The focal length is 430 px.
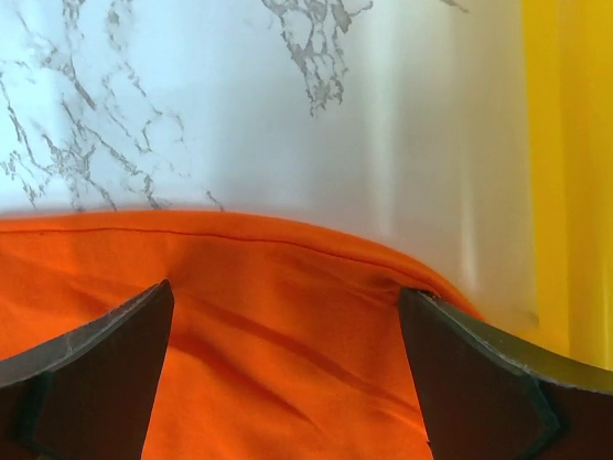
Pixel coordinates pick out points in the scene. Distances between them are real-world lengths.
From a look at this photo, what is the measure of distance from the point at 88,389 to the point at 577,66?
0.163 metres

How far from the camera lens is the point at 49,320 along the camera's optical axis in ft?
0.523

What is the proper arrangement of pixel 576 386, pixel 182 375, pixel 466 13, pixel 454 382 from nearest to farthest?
pixel 576 386
pixel 454 382
pixel 466 13
pixel 182 375

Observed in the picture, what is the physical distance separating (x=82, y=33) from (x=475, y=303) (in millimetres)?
165

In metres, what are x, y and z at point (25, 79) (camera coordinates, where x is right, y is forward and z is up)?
(-0.099, 0.147, 0.053)

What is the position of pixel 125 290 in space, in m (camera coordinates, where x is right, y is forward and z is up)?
(-0.067, 0.156, -0.022)

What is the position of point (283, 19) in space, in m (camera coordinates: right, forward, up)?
(-0.007, 0.140, 0.068)

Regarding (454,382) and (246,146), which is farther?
(246,146)

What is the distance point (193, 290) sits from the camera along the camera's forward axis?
154mm

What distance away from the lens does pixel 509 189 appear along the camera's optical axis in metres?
0.146

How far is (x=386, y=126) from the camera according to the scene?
14.4 centimetres

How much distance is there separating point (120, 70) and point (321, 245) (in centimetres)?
9.1

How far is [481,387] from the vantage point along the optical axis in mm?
87

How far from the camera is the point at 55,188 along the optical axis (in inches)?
6.04

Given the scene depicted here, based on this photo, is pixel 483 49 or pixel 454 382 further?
pixel 483 49

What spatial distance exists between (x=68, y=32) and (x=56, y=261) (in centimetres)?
8.1

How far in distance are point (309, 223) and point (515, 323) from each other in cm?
8.1

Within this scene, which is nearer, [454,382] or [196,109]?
[454,382]

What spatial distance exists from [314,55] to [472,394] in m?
0.109

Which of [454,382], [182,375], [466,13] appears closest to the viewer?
[454,382]

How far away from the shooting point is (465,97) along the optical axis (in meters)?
0.141

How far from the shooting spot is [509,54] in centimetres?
13.8

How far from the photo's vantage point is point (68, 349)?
8.8cm
